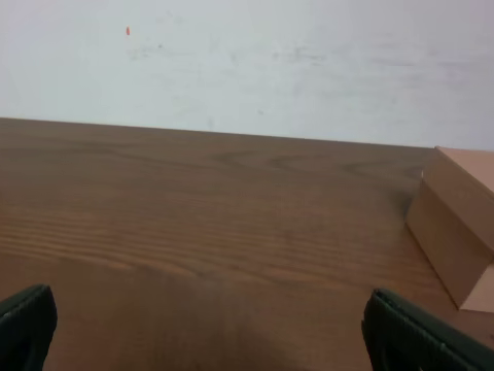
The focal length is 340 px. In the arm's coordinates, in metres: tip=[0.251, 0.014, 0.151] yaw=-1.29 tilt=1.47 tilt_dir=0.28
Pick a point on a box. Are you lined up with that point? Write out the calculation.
Box: at (471, 209)
Going straight down, the gripper lands: below the picture
Offset right in the picture ≈ 0.235 m
Offset up in the picture ≈ 0.173 m
Picture right, in the arm's axes = (cos(yaw), sin(yaw)) = (cos(-1.29), sin(-1.29)) = (0.277, -0.961)
Picture up, in the arm's axes = (-sin(yaw), cos(yaw)) = (0.961, 0.277)
Move = offset right × picture right + offset up × picture up = 0.235 × (0.277, -0.961) + 0.173 × (0.961, 0.277) = (0.231, -0.178) m
Goal = tip + move = (0.251, 0.014) + (0.231, -0.178) = (0.482, -0.164) m
Distance to move = √(0.231² + (-0.178)²) = 0.292 m
Lined up (within 0.02 m)? 0.292 ≥ 0.02, so no
